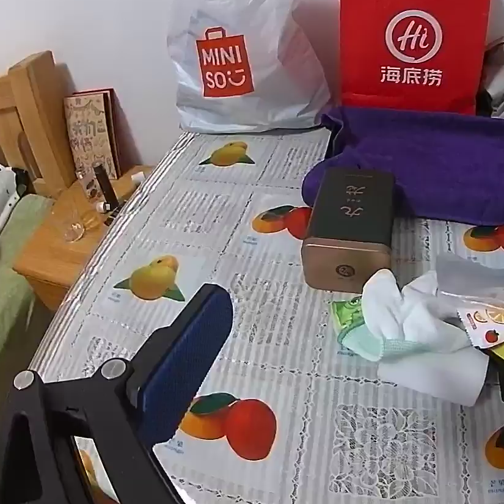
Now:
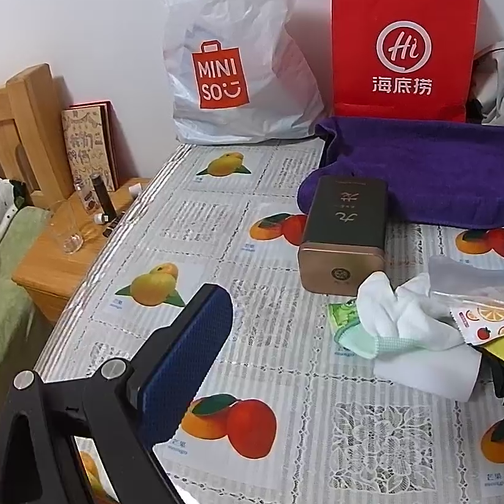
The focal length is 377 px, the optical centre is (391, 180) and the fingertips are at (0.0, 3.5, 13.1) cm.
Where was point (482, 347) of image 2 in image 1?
[490, 350]
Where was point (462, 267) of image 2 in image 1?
[470, 266]
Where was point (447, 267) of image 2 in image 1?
[455, 266]
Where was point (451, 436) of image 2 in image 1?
[455, 441]
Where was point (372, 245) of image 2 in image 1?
[377, 242]
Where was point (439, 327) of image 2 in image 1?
[446, 328]
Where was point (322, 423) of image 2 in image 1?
[324, 425]
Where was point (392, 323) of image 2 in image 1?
[398, 325]
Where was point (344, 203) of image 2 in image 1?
[350, 197]
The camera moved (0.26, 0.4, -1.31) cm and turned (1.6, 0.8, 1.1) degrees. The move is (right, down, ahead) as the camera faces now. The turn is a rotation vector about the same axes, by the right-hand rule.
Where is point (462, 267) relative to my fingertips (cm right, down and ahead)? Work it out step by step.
In image 1: (470, 266)
Lens distortion: small
With the camera's turn undone = (470, 266) rotated by (-1.6, -0.8, -1.1) degrees = (467, 275)
Disparity in y = 275 - 267 = 8 px, too small to triangulate
Depth by eye ≈ 37.6 cm
Right of the camera ≈ 7.4 cm
Down from the camera ≈ 9.0 cm
From the fingertips = (right, down, depth) - fingertips = (7.4, 9.0, 37.6) - (0.0, 3.5, 13.1) = (7.4, 5.5, 24.5) cm
Between the fingers? no
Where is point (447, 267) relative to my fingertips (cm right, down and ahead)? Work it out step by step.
In image 1: (455, 266)
Lens distortion: small
With the camera's turn undone = (455, 266) rotated by (-1.6, -0.8, -1.1) degrees = (452, 276)
Disparity in y = 276 - 267 = 9 px, too small to triangulate
Depth by eye ≈ 37.6 cm
Right of the camera ≈ 5.8 cm
Down from the camera ≈ 9.0 cm
From the fingertips = (right, down, depth) - fingertips = (5.8, 9.0, 37.6) - (0.0, 3.5, 13.1) = (5.8, 5.5, 24.5) cm
Between the fingers? no
